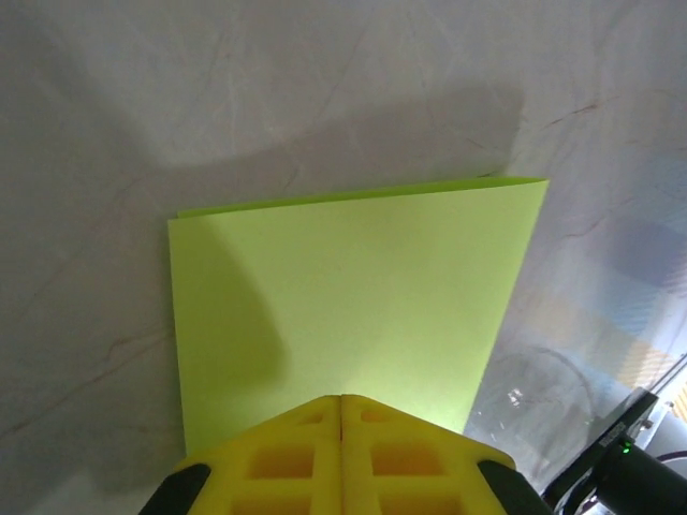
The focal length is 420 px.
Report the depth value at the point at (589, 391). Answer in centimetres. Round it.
27
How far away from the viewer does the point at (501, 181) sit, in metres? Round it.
0.10
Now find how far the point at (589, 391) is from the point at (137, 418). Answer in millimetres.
287
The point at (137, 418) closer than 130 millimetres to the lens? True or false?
true
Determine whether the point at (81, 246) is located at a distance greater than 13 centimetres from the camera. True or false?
false
